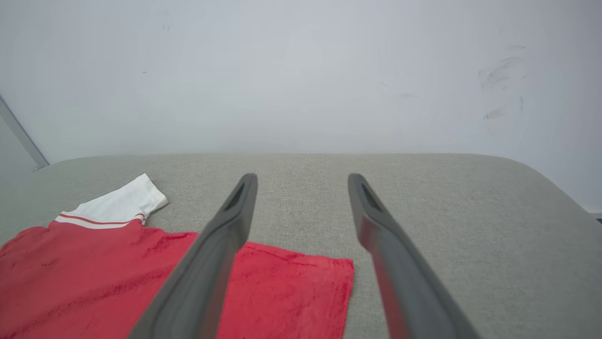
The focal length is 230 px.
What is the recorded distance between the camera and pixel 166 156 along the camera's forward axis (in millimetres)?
527

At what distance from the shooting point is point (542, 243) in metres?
0.246

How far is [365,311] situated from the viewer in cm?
20.3

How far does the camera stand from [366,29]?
1.556 ft

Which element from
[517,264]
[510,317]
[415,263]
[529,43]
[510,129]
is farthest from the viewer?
[510,129]

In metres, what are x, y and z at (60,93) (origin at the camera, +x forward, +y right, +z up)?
(0.682, -0.745, 0.225)

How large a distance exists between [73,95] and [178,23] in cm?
45.8

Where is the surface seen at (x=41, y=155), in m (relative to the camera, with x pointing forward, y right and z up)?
(0.861, -1.026, 0.043)

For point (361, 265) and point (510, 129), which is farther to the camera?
point (510, 129)

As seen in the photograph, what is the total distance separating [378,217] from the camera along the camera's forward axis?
81 mm

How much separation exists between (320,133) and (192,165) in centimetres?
31.9

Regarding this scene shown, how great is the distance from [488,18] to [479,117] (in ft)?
0.671

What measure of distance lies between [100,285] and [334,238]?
10.20 inches

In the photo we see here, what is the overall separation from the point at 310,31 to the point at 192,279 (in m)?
0.538

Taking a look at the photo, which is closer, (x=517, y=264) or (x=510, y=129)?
(x=517, y=264)

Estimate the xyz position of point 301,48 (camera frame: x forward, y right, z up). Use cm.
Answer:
(51.1, 0.2, 26.1)

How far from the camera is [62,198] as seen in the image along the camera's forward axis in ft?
1.295

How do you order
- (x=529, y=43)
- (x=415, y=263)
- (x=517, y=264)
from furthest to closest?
(x=529, y=43) > (x=517, y=264) > (x=415, y=263)

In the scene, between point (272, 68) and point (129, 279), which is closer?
point (129, 279)

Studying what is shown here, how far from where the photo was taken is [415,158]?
0.421 metres

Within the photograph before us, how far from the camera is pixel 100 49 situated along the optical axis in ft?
1.916

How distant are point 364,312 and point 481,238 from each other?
16.7cm

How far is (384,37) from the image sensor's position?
1.563ft
